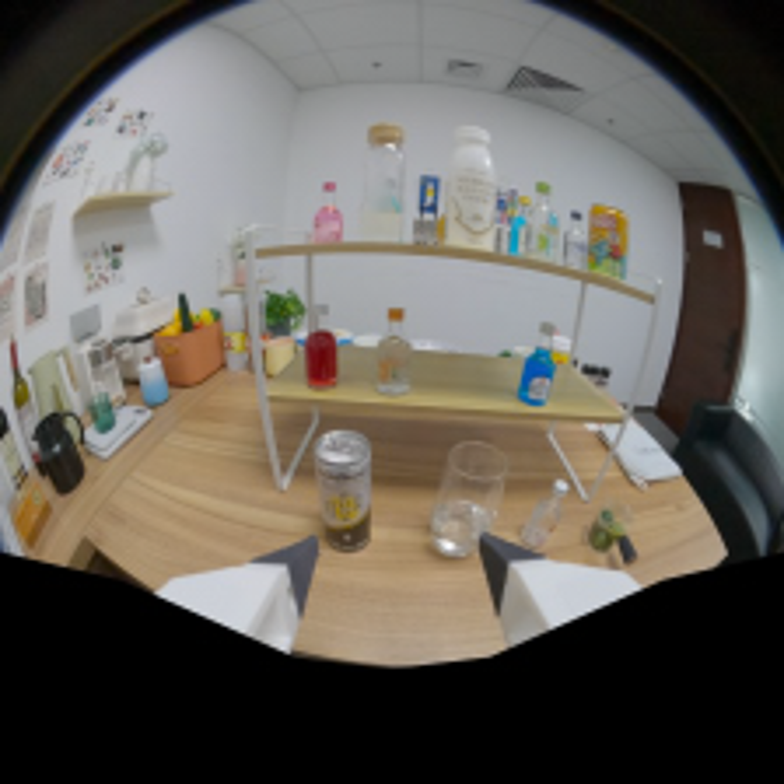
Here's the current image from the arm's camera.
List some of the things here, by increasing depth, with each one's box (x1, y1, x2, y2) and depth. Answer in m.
white bottle: [444, 126, 497, 252]; 0.236 m
beverage can: [588, 203, 626, 280]; 0.241 m
white bottle: [528, 182, 550, 262]; 0.255 m
beverage can: [315, 430, 371, 553]; 0.263 m
glass jar: [360, 122, 406, 242]; 0.264 m
clear drinking glass: [430, 441, 508, 556]; 0.271 m
white bottle: [522, 480, 570, 550]; 0.311 m
blue liquid bottle: [518, 322, 556, 406]; 0.328 m
small clear glass bottle: [378, 308, 413, 396]; 0.330 m
red liquid bottle: [304, 329, 336, 388]; 0.336 m
white bottle: [564, 210, 588, 270]; 0.337 m
pink bottle: [315, 182, 343, 245]; 0.360 m
two-tier shelf rack: [245, 234, 662, 500]; 0.393 m
orange basket: [154, 322, 224, 385]; 0.660 m

